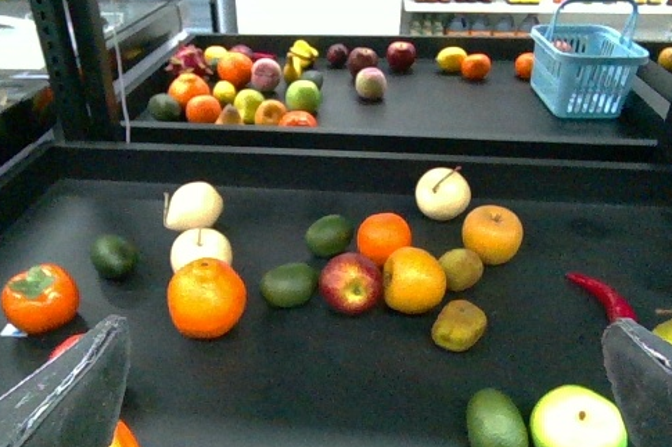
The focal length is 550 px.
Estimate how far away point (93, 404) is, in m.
0.086
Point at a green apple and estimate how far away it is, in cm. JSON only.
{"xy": [581, 432], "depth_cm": 51.1}
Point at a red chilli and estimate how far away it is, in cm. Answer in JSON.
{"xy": [600, 295], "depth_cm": 72.8}
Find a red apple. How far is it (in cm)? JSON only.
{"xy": [352, 283], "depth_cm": 70.4}
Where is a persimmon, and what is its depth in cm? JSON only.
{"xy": [39, 298], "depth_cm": 66.2}
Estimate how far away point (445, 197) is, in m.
0.892
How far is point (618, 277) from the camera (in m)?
0.780
